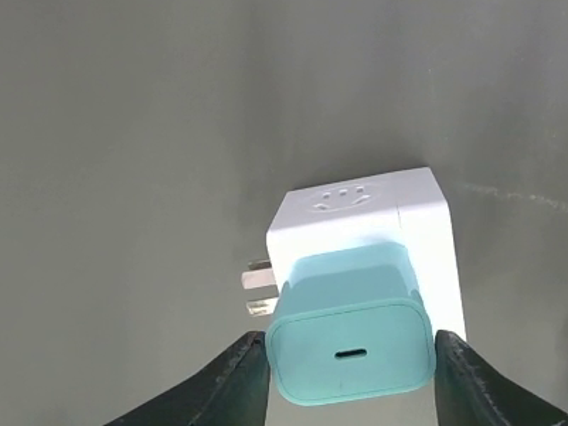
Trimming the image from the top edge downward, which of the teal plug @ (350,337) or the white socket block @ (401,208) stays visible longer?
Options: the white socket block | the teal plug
the teal plug
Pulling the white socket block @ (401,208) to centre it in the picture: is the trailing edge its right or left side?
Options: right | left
right
